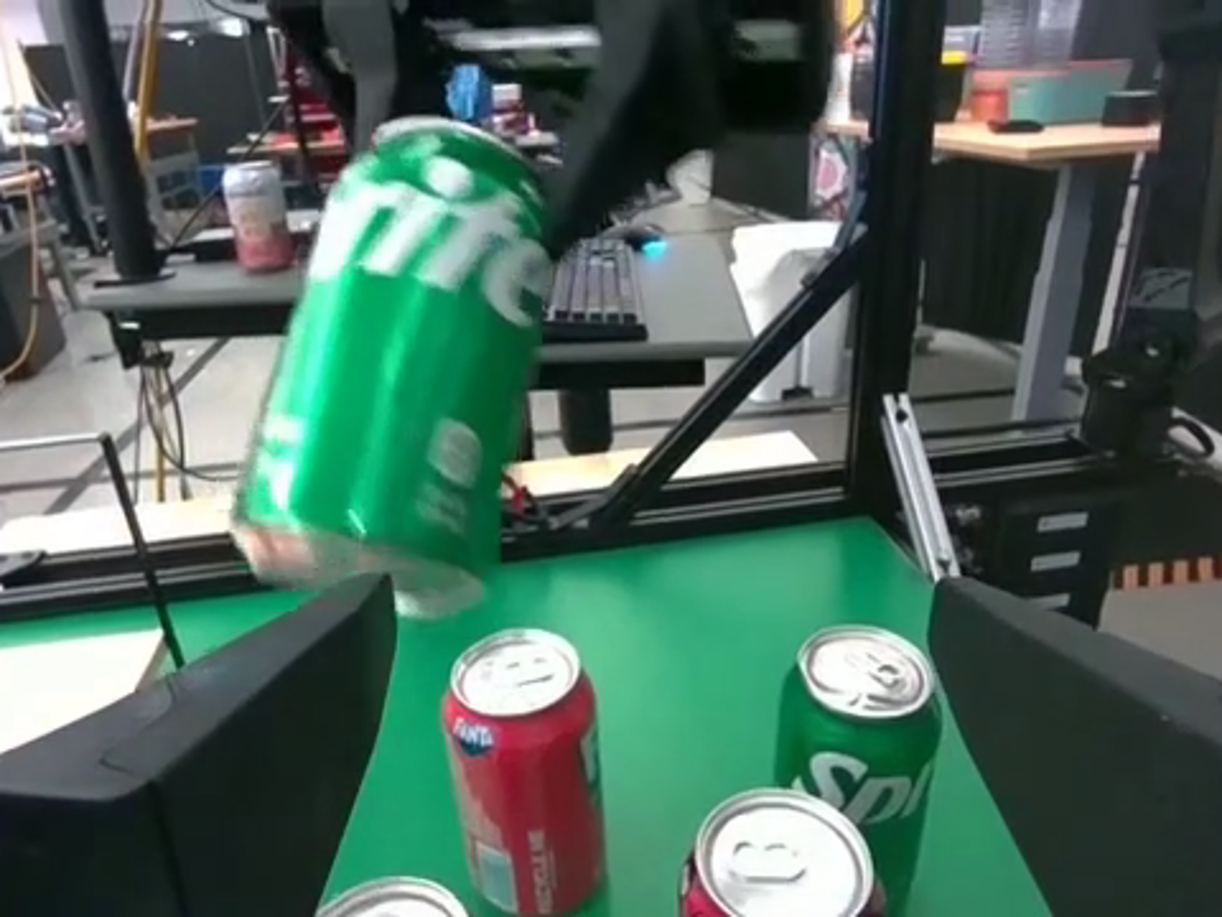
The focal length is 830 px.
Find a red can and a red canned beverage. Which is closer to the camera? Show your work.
Red can: at (518, 709), depth ≈ 32.9 cm
Red canned beverage: at (777, 862), depth ≈ 25.7 cm
Depths: 25.7 < 32.9
Closer: red canned beverage
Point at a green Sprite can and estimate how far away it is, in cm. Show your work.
Position in the image: (388, 429)
Endpoints: (287, 334), (523, 389)
Span in pixels = √((523 − 287)² + (389 − 334)²) = 242 px
True span ≈ 6.0 cm
Distance from the camera = focal length × true span / span in pixels = 830 × 6.0 / 242 = 20.6 cm
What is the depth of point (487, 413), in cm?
20.5
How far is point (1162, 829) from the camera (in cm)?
7.0
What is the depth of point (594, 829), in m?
0.365
